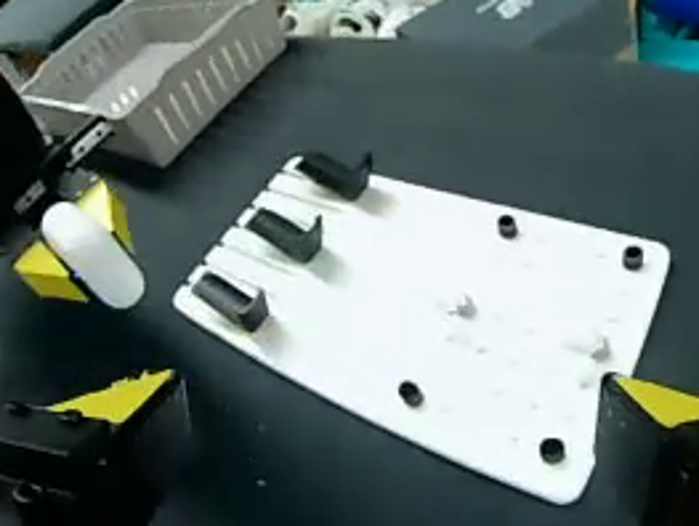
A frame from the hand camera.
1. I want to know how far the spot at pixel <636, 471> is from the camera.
9.4 centimetres.
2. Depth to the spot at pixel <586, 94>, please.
39.8 centimetres.
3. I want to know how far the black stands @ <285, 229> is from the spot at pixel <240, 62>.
28.6 centimetres.
